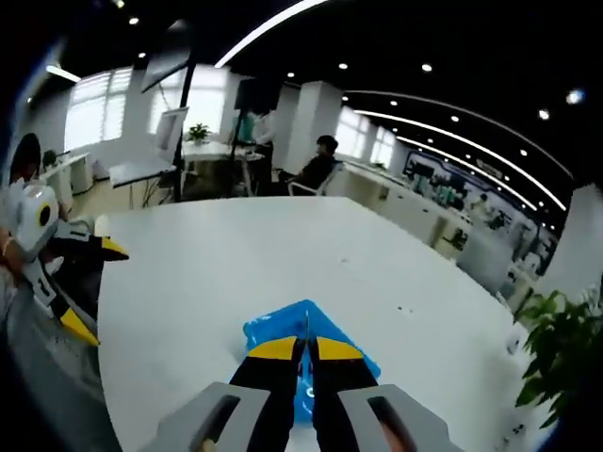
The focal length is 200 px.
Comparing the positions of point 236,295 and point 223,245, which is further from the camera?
point 223,245

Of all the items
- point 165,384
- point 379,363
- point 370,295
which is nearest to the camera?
point 165,384

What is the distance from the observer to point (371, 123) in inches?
194.68

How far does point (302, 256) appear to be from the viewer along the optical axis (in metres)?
0.517

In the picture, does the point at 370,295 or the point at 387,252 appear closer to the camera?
the point at 370,295

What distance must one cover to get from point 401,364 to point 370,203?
3.531 meters

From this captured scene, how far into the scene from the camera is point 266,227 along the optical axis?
0.609 meters

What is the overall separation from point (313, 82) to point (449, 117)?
2834mm

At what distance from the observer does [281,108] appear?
3.792m

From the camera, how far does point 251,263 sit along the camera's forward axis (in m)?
0.442

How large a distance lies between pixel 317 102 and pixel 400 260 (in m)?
3.543

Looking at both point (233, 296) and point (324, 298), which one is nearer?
point (233, 296)

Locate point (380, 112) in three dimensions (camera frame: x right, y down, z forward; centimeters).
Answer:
(192.9, -324.7, 403.6)

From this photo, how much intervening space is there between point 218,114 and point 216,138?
1.850 ft

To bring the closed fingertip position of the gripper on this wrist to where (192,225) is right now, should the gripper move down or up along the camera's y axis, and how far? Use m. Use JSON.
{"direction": "up", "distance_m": 0.104}

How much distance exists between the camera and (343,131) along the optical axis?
15.595 feet

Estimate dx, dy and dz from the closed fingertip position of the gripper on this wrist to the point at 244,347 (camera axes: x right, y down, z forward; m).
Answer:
(-0.094, 0.100, 0.136)

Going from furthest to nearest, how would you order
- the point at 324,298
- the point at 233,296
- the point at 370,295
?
the point at 370,295 → the point at 324,298 → the point at 233,296

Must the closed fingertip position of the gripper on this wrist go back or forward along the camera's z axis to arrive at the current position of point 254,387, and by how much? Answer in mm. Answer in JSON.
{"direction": "back", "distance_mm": 71}

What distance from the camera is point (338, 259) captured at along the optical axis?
1.802 feet

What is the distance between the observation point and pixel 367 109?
4.248 m

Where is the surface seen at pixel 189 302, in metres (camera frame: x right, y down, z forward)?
(-0.202, 0.110, 0.298)

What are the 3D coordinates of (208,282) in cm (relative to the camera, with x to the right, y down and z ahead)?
(-18.8, 8.2, 35.5)

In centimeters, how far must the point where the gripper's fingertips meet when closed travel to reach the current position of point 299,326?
21.1

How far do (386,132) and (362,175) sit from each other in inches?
140.53

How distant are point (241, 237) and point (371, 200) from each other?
3.383 meters

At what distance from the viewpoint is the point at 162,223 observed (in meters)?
0.480
